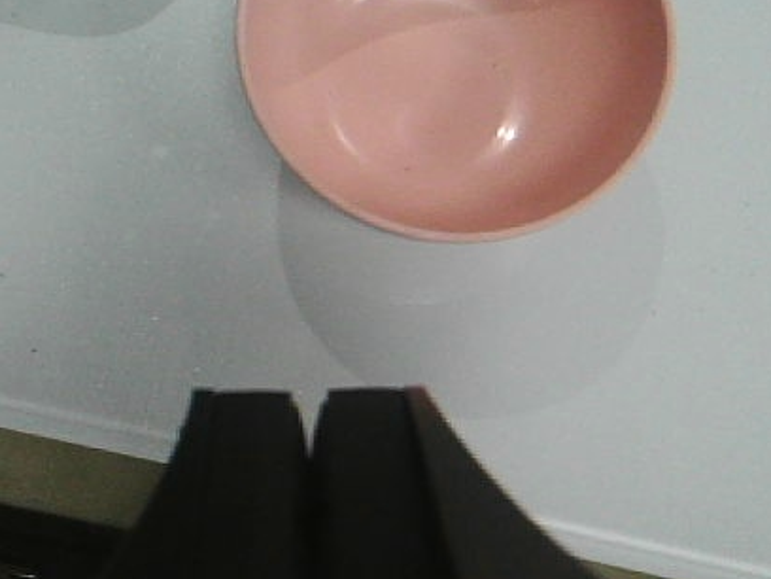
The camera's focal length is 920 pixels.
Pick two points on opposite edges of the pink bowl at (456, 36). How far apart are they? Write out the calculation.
True size: about 13.4 cm
Edge pixels: (239, 39), (669, 39)
Size in pixels = 669 - 239 = 430 px
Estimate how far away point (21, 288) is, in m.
0.323
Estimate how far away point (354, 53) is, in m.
0.334
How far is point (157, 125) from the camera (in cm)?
34.0
